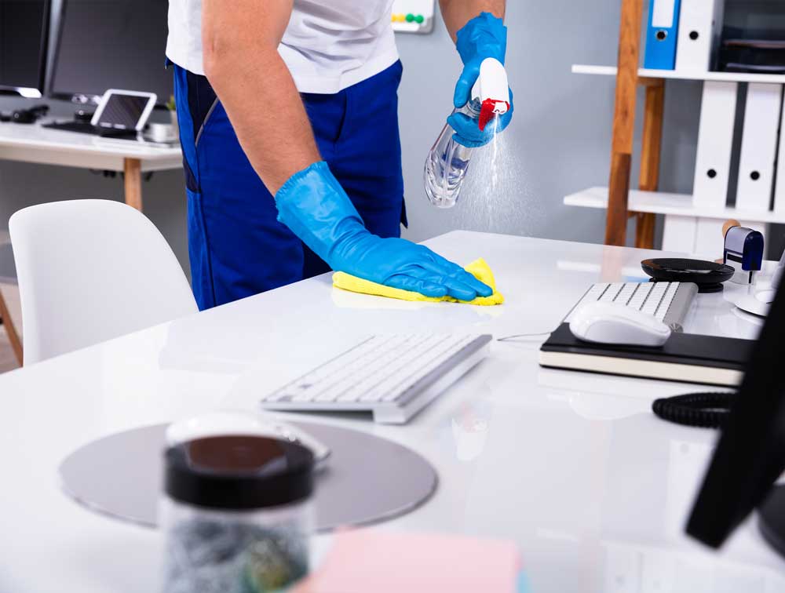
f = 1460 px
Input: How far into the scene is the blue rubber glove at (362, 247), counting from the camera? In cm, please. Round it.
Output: 166 cm
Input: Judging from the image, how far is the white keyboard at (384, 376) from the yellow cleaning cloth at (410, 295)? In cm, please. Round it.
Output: 41 cm
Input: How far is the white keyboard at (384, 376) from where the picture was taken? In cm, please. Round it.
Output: 121 cm
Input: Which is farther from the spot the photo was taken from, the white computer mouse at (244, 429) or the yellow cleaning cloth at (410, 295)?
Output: the yellow cleaning cloth
